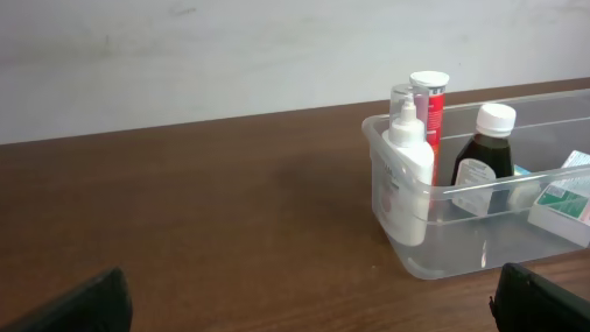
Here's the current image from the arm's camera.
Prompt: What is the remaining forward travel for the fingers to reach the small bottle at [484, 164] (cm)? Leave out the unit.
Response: 22.2

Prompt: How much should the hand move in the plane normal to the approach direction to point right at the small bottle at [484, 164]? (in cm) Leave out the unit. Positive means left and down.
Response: (-14.8, 8.4)

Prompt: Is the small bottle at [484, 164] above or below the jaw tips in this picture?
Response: above

